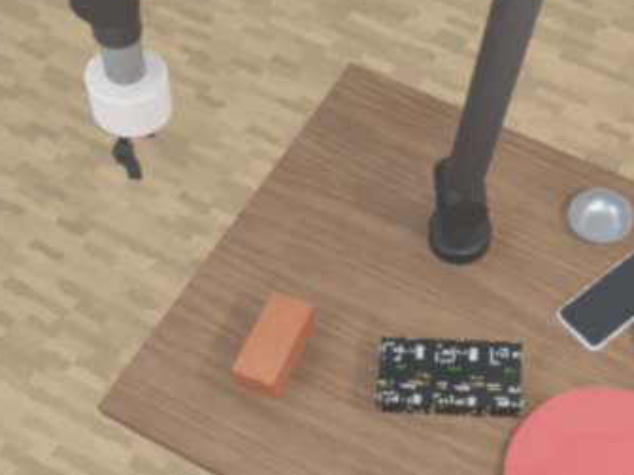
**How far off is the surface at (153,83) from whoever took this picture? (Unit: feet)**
3.8 ft.

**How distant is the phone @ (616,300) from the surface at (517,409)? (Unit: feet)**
0.7 ft.

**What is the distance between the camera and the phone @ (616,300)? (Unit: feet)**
4.5 ft.

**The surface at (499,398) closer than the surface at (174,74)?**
Yes.

